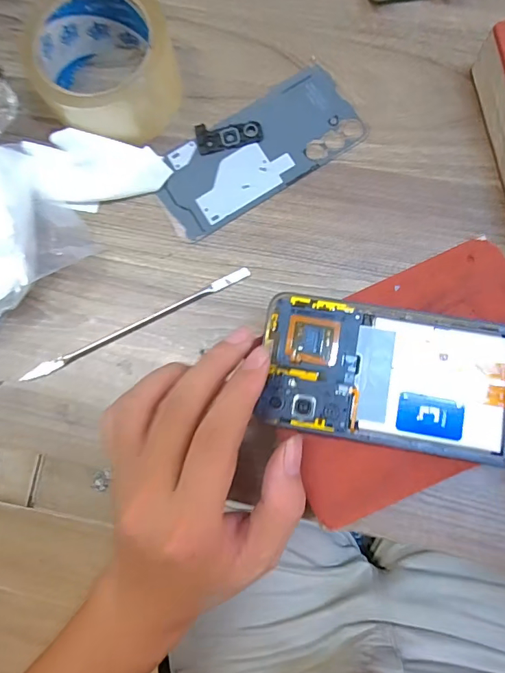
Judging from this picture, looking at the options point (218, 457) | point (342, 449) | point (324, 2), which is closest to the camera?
point (218, 457)

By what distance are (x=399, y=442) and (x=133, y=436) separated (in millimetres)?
140

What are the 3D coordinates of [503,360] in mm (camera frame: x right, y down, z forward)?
(136, 13, 232)

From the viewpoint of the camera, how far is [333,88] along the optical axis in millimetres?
313

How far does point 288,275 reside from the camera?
297 mm

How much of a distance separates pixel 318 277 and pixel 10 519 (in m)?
1.079

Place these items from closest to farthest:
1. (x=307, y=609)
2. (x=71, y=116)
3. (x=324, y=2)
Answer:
(x=71, y=116) → (x=324, y=2) → (x=307, y=609)

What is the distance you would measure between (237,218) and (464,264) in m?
0.152

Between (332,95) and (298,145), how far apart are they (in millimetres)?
46

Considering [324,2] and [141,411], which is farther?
[324,2]

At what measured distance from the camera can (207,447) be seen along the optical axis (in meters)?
0.203

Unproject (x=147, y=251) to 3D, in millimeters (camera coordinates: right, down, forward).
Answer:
(-75, -61, 308)

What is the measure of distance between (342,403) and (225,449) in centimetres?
7.3

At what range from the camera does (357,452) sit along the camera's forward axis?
0.767ft

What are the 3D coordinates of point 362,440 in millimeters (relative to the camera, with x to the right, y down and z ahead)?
(60, 56, 232)

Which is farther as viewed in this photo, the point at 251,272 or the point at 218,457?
the point at 251,272

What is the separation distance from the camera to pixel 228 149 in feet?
1.025

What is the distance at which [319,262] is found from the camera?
11.70 inches

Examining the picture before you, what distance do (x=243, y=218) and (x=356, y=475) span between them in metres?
0.186

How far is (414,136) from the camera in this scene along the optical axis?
12.08 inches

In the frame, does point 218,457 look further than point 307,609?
No

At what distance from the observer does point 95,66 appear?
0.336m

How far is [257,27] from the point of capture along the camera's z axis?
330mm
